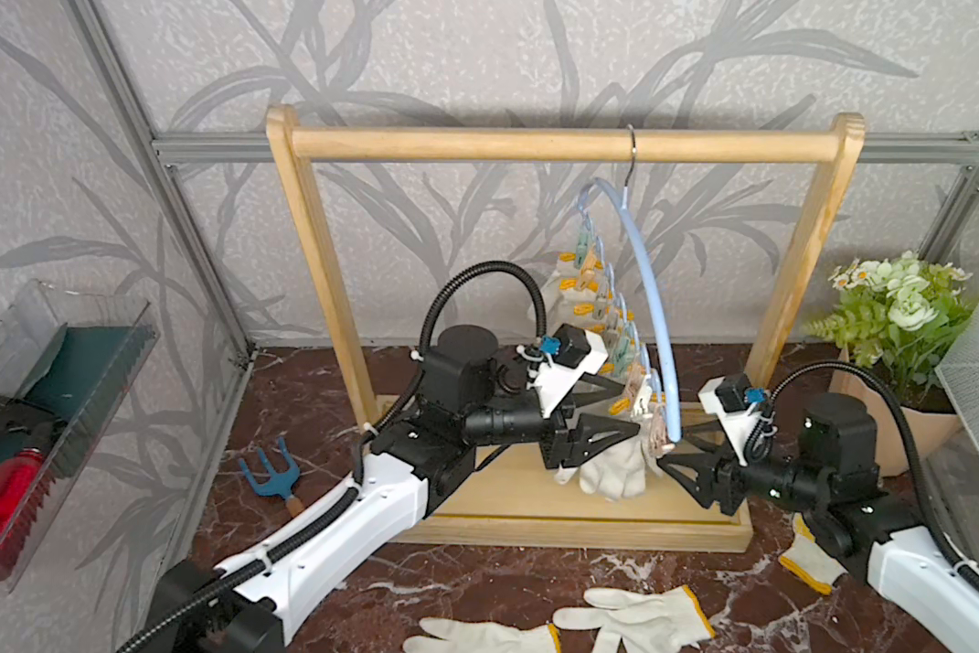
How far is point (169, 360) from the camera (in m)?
1.047
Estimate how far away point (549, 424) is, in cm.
66.7
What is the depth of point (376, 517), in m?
0.544
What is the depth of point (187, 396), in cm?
110.8
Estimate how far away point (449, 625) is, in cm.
89.3
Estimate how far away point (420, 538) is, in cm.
96.5
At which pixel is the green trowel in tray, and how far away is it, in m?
(80, 371), 0.771 m
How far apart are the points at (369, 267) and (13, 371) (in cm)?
53.8
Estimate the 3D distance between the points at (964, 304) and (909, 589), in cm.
48.1
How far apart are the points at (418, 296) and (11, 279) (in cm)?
59.4
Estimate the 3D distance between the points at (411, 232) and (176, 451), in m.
0.509
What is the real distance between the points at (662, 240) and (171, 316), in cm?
79.6
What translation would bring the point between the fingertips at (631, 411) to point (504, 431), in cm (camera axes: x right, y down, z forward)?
-13.4, 1.9, -5.3
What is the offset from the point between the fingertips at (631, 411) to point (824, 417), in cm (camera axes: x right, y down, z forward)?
17.1, 0.5, -8.5
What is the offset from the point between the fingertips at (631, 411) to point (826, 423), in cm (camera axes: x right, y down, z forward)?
17.1, 1.1, -9.0
